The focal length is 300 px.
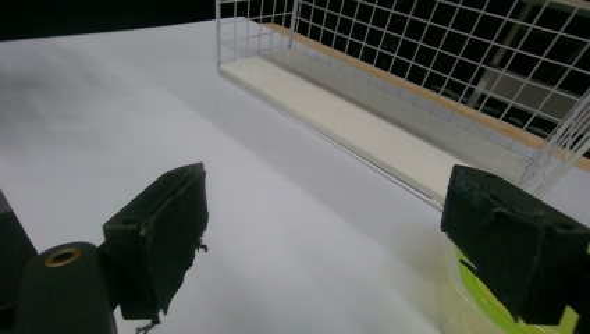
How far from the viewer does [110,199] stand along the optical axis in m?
0.241

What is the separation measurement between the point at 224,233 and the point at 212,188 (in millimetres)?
50

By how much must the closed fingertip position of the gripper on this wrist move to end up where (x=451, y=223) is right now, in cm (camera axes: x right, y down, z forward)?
(3.8, 1.0, -2.3)

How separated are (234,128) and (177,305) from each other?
203mm

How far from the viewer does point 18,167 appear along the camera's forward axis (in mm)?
252

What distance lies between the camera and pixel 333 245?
24.1 cm

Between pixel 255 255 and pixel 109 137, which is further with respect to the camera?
pixel 109 137

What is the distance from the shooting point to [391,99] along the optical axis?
1.414 feet

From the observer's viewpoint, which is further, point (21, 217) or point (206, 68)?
point (206, 68)

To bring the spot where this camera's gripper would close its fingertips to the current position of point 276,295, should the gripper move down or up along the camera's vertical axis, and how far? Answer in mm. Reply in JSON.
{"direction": "down", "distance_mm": 80}

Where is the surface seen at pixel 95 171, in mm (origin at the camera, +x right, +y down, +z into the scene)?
(-174, 5, 262)

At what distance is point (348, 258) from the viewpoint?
23.4 cm

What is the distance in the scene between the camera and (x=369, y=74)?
53.1cm

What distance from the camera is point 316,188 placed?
0.289 meters

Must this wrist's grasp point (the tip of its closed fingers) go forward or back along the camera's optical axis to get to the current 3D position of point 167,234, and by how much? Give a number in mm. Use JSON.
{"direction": "back", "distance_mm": 43}

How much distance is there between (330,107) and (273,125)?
0.080m

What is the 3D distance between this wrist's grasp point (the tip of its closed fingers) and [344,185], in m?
0.190

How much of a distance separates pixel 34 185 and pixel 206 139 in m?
0.147

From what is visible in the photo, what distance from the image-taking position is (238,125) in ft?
1.149

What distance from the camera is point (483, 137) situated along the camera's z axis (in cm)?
41.9

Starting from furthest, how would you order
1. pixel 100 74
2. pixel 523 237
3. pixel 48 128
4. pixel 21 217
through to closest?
pixel 100 74 > pixel 48 128 > pixel 21 217 > pixel 523 237

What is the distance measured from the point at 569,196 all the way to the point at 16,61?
67.6 centimetres

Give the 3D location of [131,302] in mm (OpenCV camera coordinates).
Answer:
(-35, 30, 65)

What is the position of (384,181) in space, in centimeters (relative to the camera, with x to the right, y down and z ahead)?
(9.3, 1.5, 31.3)

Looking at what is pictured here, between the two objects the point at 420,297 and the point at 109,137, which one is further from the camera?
the point at 109,137

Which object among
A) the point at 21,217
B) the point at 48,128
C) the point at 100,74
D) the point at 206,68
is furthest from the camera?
the point at 206,68
